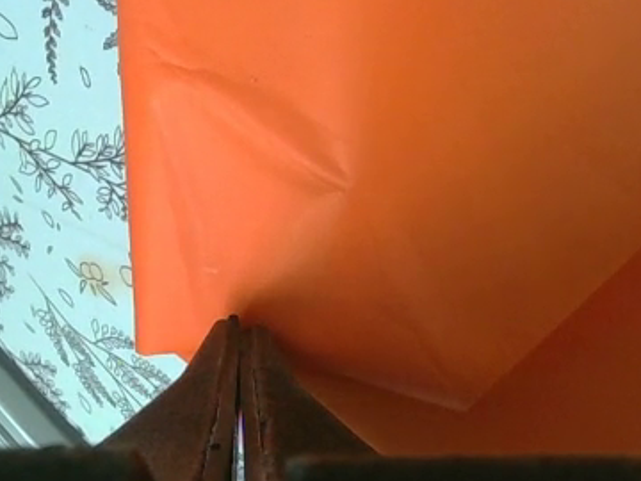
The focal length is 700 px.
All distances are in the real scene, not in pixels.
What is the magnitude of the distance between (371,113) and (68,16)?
8.2cm

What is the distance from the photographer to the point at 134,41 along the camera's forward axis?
0.420 feet

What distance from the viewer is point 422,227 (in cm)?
11.2

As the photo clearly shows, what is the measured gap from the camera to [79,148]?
6.51 inches

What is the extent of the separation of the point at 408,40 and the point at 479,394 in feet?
0.19

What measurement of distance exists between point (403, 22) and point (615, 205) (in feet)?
0.13

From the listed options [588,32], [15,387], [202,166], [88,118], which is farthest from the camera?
[15,387]

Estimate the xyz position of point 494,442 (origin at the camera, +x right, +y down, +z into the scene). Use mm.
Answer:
(29, 34, 119)

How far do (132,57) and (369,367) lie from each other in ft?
0.24

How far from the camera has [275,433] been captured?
86 millimetres

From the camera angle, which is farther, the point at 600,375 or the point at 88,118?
the point at 88,118

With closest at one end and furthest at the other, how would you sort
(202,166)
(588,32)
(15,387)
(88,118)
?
(588,32) → (202,166) → (88,118) → (15,387)

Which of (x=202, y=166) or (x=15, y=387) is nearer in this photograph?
(x=202, y=166)

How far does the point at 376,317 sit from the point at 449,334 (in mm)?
12

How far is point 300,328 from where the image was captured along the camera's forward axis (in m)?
0.13

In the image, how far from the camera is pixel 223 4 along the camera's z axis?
0.385 ft

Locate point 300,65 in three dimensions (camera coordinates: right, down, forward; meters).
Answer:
(-0.003, -0.028, 0.113)

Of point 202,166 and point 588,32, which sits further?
point 202,166

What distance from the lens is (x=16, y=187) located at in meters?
0.19

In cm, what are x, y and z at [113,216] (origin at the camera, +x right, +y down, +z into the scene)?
(-5.1, -0.6, 16.7)

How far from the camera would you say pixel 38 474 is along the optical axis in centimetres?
3.3

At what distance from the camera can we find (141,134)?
0.440 feet

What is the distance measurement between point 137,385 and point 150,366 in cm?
1.1
